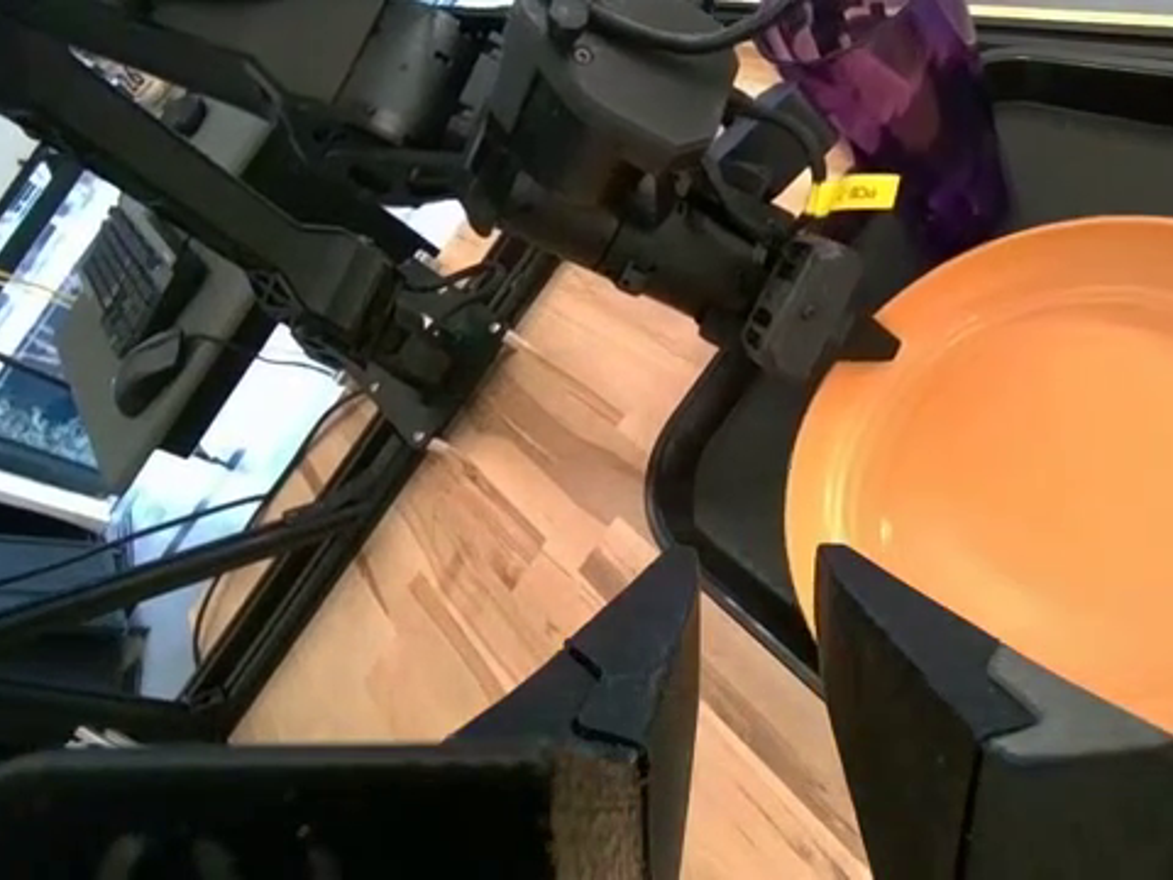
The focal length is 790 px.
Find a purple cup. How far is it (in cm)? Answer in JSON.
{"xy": [878, 57], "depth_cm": 33.5}
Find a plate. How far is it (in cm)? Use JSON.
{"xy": [1140, 460], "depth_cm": 35.0}
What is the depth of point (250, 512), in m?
0.79
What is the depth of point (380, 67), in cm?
30.4
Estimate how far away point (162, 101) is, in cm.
101.0
